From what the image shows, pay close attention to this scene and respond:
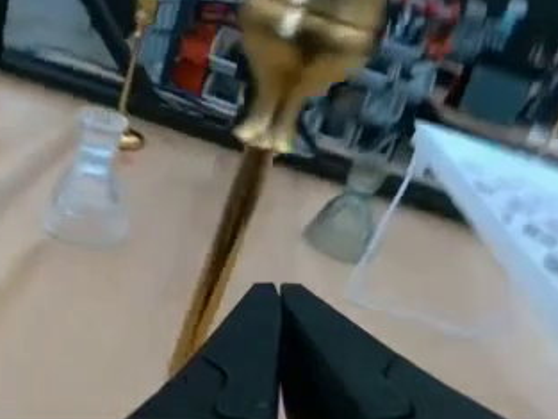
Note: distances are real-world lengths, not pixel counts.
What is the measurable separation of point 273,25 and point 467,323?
0.485 meters

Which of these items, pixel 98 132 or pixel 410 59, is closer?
pixel 98 132

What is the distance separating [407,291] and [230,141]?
309 mm

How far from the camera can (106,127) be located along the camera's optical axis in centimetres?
41.0

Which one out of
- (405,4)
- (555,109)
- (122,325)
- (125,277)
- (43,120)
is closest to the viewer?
(122,325)

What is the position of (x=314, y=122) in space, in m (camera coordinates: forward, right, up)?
(2.442, 0.141, 0.364)

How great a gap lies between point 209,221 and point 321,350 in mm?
463

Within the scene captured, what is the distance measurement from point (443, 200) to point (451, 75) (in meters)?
1.715

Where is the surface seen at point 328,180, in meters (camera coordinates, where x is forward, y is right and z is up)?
(0.760, 0.062, 0.037)

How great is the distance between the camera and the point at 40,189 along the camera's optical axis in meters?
0.471

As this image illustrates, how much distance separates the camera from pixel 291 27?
0.331ft

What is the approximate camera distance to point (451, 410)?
0.062m

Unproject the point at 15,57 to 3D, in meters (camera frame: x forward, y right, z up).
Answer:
(0.711, -0.340, 0.196)

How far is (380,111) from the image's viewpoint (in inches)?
93.23

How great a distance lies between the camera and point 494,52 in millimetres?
2212

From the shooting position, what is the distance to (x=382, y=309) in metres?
0.502

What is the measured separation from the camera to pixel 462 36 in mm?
2297

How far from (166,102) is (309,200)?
0.228 m

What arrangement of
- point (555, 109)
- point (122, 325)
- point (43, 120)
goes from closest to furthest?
point (122, 325)
point (43, 120)
point (555, 109)

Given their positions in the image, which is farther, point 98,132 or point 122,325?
point 98,132

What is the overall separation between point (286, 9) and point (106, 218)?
1.240 ft

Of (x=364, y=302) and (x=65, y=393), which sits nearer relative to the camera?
(x=65, y=393)

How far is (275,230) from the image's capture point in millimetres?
566
